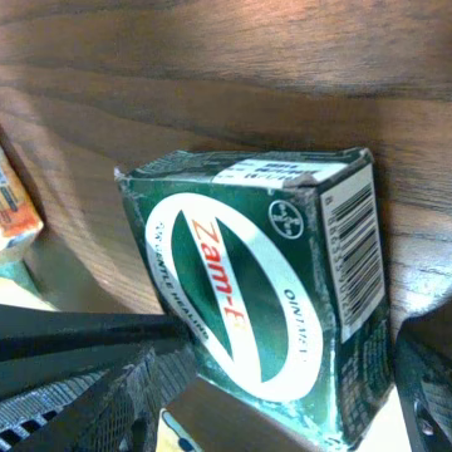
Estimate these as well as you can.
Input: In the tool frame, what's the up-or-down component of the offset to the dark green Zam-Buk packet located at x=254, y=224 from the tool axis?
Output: up: 4.0 cm
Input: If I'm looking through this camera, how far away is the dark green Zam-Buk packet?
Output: approx. 7.5 cm
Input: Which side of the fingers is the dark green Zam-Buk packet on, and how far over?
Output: left: 0.3 cm
